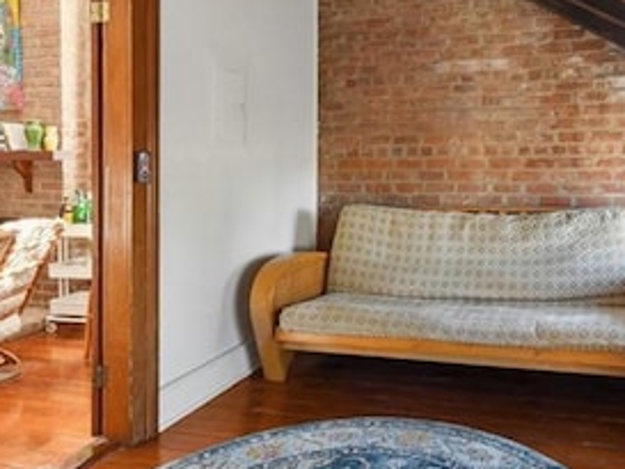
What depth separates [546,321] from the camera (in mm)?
2734

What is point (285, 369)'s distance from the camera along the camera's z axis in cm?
337

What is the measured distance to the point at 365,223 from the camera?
12.1 feet

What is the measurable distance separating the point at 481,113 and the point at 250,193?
5.00ft

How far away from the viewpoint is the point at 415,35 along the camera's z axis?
3817 millimetres

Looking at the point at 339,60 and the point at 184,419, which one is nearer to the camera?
the point at 184,419

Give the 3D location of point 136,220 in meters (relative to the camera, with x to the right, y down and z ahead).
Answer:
(-0.68, -0.08, 2.64)

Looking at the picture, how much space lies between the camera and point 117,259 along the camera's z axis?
2.67 m

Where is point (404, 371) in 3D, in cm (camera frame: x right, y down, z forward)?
(53, 74, 343)

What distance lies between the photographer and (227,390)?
3301 millimetres

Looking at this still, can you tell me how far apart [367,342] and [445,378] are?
55 centimetres

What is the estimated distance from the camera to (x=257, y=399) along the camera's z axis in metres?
3.16

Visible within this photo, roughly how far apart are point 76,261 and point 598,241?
3445 mm

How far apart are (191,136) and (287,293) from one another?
3.24ft

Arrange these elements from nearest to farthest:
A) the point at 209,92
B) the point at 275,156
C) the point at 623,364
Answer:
the point at 623,364 → the point at 209,92 → the point at 275,156

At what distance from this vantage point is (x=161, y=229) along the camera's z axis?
2.78 m

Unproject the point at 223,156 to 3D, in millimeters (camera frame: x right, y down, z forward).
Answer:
(-427, -412, 3190)

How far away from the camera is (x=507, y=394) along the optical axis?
3.00 metres

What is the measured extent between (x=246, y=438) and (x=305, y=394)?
52cm

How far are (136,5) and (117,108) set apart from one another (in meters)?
0.42

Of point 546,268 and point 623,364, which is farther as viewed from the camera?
point 546,268

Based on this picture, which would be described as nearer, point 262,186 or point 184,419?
point 184,419

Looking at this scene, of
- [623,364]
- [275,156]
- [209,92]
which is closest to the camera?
[623,364]
